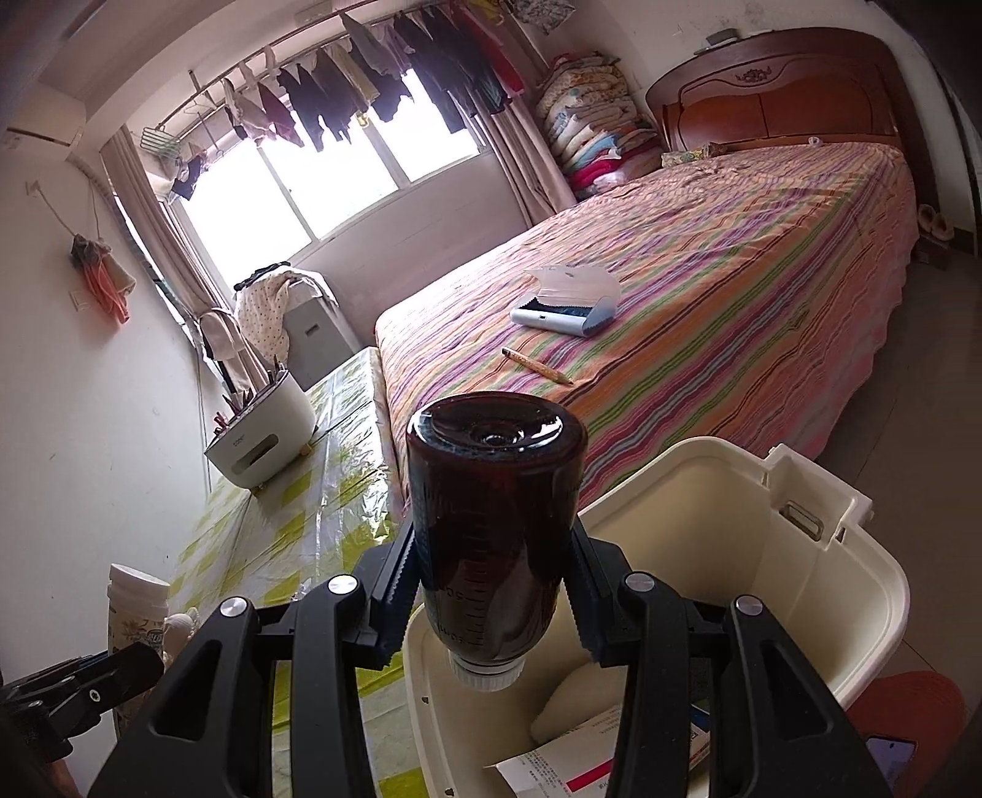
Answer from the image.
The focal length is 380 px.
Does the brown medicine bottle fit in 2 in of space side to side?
Yep

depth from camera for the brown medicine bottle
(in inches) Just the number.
3.1

